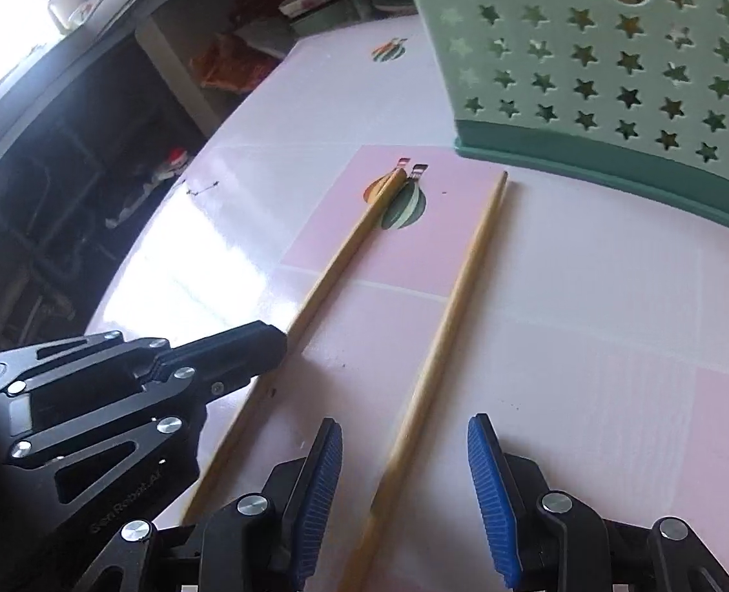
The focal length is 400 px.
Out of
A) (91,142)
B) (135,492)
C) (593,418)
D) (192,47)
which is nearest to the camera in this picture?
(135,492)

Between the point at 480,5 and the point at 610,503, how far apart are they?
0.19 metres

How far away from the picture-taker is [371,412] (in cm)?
14.1

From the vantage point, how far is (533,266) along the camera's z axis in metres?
0.15

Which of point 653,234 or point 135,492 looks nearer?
point 135,492

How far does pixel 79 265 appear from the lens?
112.2 cm

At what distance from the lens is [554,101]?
0.14m

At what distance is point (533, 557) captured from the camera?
5.7cm

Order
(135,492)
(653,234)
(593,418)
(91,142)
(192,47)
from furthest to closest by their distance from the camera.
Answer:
(91,142)
(192,47)
(653,234)
(593,418)
(135,492)

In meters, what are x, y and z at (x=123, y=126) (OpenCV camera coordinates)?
(-0.809, -0.574, 1.052)

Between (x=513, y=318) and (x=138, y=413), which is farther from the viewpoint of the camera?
(x=513, y=318)

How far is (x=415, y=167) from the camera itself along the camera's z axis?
0.21m

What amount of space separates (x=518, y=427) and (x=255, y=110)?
35.7cm

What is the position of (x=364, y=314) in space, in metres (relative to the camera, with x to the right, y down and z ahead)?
(0.000, 0.008, 0.167)

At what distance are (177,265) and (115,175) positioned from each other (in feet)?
3.82

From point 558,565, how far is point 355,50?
0.43 metres

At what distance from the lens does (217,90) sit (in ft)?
2.56

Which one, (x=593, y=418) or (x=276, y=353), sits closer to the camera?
(x=593, y=418)

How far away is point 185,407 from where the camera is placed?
0.11m

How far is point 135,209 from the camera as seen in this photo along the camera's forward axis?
91.2 cm

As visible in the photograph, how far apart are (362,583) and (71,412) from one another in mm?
117

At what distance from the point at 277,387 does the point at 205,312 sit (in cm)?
7.5

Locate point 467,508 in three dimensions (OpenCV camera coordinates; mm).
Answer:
(32, 67, 109)
